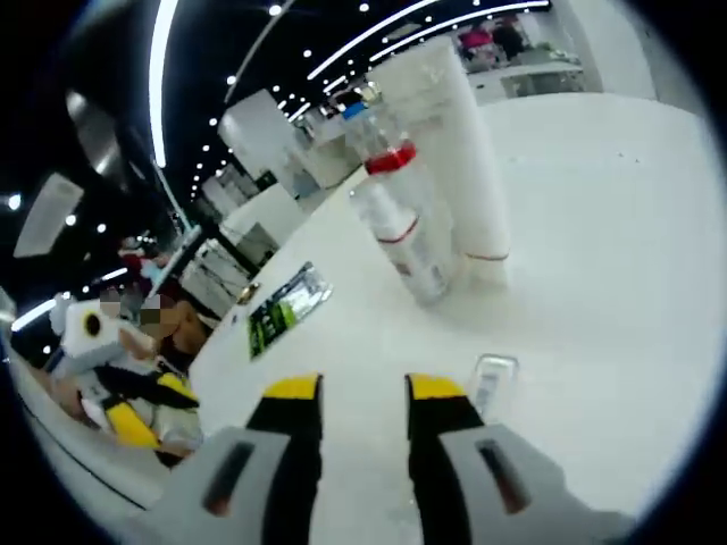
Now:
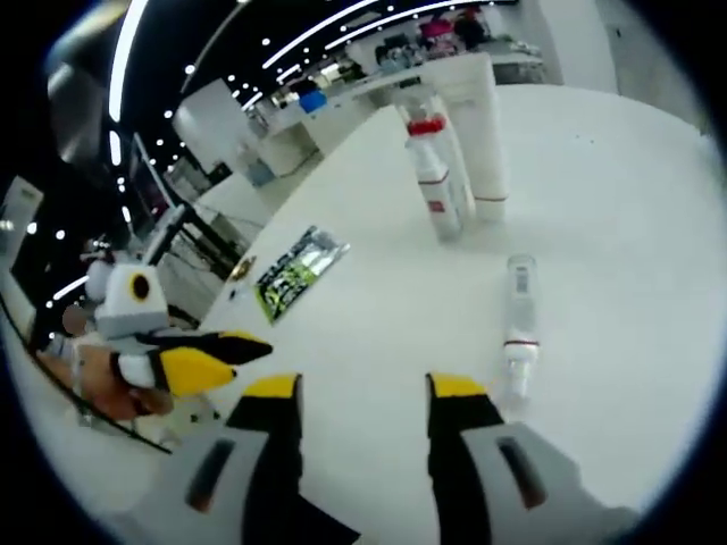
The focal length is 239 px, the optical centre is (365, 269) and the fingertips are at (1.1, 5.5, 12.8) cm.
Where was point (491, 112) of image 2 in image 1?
[471, 136]
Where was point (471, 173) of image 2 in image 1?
[454, 220]
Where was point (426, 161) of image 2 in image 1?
[381, 213]
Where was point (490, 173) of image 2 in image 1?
[473, 223]
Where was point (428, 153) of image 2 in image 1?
[382, 202]
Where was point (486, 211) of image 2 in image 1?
[480, 269]
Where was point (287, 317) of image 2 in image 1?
[263, 358]
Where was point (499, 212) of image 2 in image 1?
[495, 272]
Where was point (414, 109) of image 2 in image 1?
[370, 138]
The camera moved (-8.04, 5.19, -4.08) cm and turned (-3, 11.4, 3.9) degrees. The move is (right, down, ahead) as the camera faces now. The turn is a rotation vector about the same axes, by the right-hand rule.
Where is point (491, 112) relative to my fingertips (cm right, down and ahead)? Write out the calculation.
Same point in image 1: (471, 136)
Lens distortion: too large to triangulate
Depth: about 15.5 cm
Right of the camera: about 11.2 cm
Down from the camera: about -13.9 cm
Offset = (right, down, depth) - fingertips = (11.2, -13.9, 15.5) - (1.1, 5.5, 12.8) = (10.1, -19.4, 2.7) cm
Would closing now pinch that exact spot? no
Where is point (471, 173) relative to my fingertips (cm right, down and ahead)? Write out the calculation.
Same point in image 1: (454, 220)
Lens distortion: too large to triangulate
Depth: about 21.5 cm
Right of the camera: about 11.1 cm
Down from the camera: about -10.0 cm
Offset = (right, down, depth) - fingertips = (11.1, -10.0, 21.5) - (1.1, 5.5, 12.8) = (10.0, -15.5, 8.7) cm
Would closing now pinch that exact spot? no
